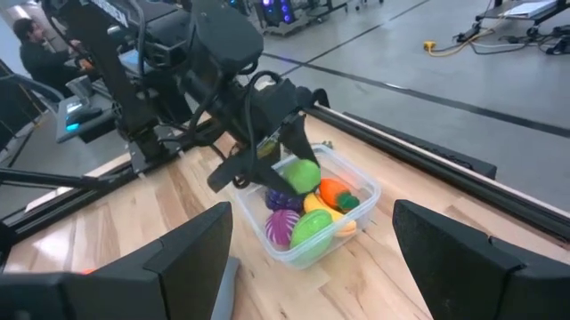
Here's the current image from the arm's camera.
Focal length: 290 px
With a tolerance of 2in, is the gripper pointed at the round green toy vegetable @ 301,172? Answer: nope
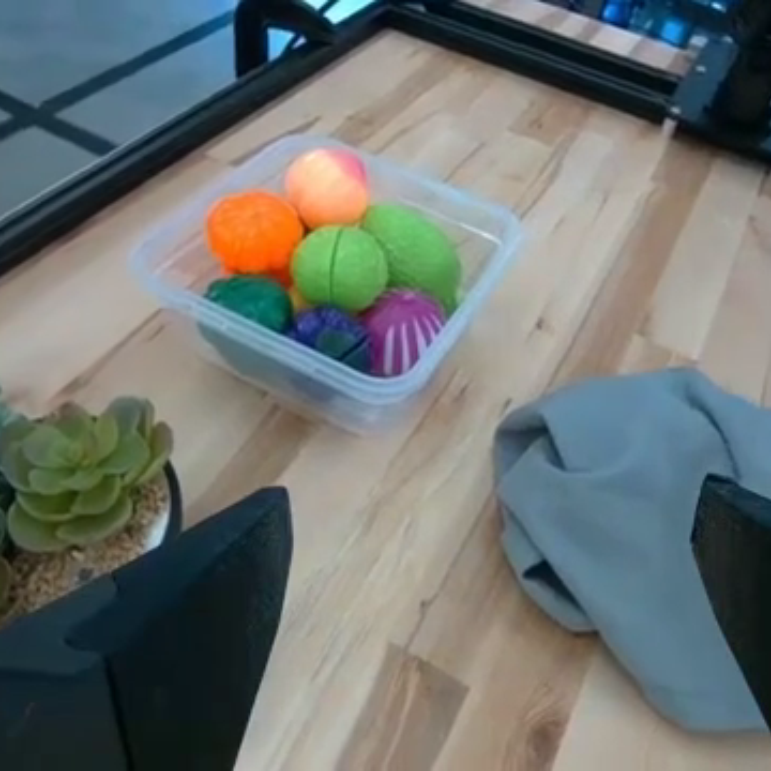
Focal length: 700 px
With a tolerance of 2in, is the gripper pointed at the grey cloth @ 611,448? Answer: nope
